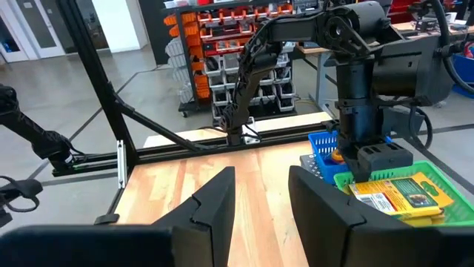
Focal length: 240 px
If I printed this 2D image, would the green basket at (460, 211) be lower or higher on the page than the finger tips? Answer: lower
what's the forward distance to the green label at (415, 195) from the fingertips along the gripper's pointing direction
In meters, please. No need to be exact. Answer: 0.20 meters
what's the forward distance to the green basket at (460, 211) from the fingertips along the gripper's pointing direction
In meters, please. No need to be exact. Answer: 0.17 meters
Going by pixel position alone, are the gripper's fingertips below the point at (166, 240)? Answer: no
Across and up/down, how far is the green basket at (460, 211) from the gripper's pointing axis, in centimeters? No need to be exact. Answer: right 30 centimeters, down 16 centimeters
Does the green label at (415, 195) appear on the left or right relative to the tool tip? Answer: right
